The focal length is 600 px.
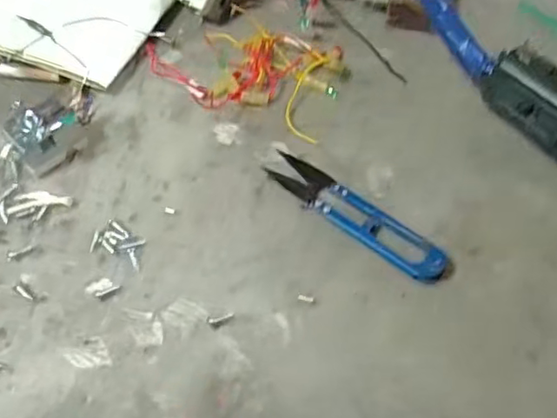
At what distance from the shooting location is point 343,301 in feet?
1.012

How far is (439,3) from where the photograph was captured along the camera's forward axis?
1.253 feet

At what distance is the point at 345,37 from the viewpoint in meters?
0.419

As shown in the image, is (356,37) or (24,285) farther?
(356,37)

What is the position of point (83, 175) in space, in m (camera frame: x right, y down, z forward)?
(-0.115, -0.020, 0.351)

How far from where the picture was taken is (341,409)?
279 mm

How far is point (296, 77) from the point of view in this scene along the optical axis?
391mm

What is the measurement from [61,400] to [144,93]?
20.0 centimetres

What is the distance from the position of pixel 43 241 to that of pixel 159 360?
0.098 meters

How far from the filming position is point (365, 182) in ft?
1.160

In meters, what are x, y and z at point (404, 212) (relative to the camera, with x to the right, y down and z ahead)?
(0.071, 0.002, 0.341)

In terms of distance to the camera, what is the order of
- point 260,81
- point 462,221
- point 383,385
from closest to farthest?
point 383,385, point 462,221, point 260,81

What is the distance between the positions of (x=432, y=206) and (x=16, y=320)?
0.232 m

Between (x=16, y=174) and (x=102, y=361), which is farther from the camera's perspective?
(x=16, y=174)

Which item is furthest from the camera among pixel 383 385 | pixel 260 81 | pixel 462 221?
pixel 260 81

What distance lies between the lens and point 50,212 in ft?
1.098

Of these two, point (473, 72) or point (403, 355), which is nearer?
point (403, 355)

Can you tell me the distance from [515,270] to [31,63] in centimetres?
32.0

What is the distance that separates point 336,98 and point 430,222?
0.105m

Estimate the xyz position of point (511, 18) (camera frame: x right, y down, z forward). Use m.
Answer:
(0.166, -0.136, 0.434)

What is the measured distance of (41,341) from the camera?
0.967 ft

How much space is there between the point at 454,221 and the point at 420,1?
155 mm

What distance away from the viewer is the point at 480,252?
32.8cm
